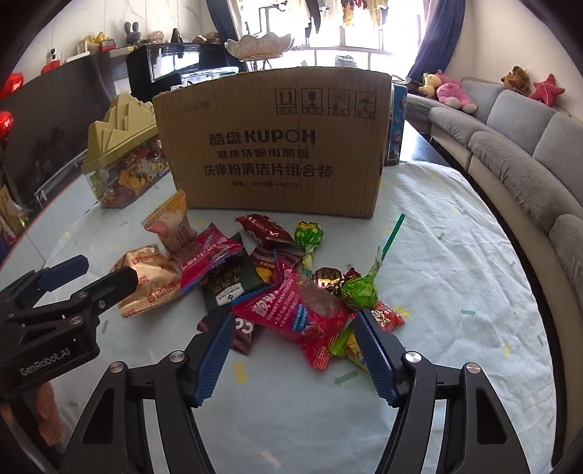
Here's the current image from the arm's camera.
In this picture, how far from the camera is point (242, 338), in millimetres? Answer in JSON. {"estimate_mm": 137}
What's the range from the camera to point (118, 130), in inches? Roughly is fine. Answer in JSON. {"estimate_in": 9}
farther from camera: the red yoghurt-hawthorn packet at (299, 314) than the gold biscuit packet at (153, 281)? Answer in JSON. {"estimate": false}
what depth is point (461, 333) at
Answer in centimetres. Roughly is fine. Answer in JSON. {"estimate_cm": 13}
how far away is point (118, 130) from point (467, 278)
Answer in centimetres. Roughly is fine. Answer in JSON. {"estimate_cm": 50}
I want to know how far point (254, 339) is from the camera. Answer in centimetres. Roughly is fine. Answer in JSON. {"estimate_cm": 14}
